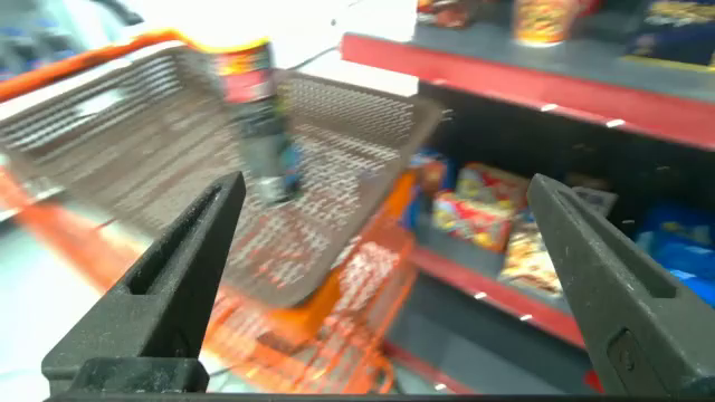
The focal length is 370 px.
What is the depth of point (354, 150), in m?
0.554
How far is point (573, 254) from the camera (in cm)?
10.0
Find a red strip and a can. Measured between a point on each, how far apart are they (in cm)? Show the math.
Red strip: at (668, 117), depth: about 40.1 cm
Can: at (244, 61), depth: about 33.2 cm
Difference across the image: about 43.5 cm
Depth difference = 40.1 - 33.2 = 6.9 cm
Straight-line distance = sqrt(difference across the image^2 + depth difference^2) = sqrt(43.5^2 + 6.9^2) = 44.0 cm
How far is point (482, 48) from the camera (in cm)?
51.9
